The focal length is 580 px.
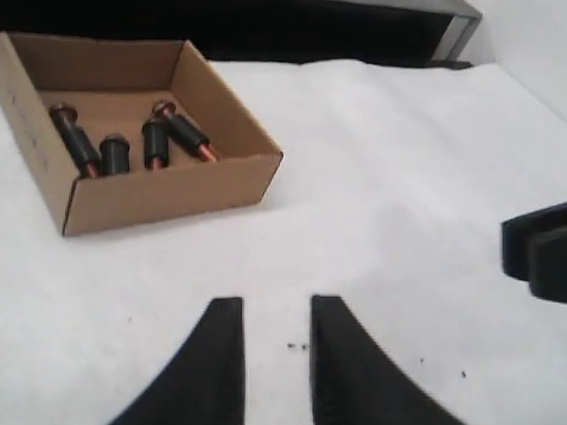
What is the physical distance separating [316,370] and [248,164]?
28.5cm

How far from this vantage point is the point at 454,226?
513 mm

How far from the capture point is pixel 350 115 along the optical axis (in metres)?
0.589

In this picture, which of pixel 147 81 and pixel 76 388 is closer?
pixel 76 388

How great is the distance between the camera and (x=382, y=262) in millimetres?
437

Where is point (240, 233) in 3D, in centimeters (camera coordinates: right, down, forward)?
(-3.0, 1.4, 40.1)

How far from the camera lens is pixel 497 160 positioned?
0.638 m

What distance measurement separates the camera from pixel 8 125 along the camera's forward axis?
0.390 metres

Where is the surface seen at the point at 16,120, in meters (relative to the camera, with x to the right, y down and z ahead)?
(-0.174, -0.060, 0.376)

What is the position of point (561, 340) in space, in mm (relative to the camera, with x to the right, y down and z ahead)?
(207, 95, 453)

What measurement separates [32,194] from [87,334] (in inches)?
4.11

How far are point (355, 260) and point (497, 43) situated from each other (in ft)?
1.869

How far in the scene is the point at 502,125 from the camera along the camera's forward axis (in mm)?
713

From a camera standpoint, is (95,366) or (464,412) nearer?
(95,366)

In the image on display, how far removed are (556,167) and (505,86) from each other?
0.578ft

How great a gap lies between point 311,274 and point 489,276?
166mm

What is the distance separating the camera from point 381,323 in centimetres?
39.1

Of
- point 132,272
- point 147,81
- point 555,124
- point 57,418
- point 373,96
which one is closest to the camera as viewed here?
point 57,418

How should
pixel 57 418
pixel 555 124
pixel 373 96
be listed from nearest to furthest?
pixel 57 418 < pixel 373 96 < pixel 555 124

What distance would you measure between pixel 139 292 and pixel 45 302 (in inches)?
1.96

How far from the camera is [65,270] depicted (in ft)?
1.067

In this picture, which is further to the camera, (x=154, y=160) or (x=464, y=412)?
(x=154, y=160)

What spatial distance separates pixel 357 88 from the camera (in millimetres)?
640
